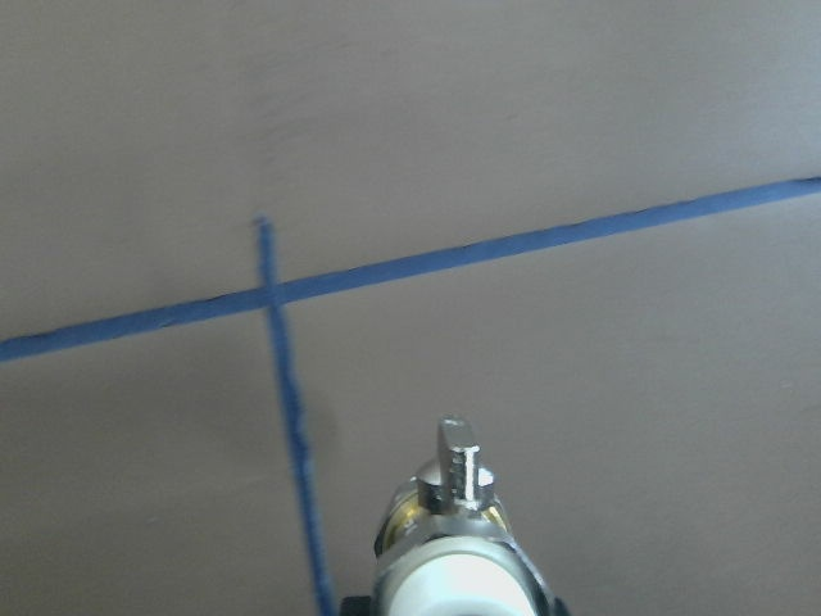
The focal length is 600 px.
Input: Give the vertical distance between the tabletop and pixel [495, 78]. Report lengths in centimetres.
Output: It's 0.0 centimetres up.
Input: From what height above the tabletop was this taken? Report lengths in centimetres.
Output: It's 29.2 centimetres up.
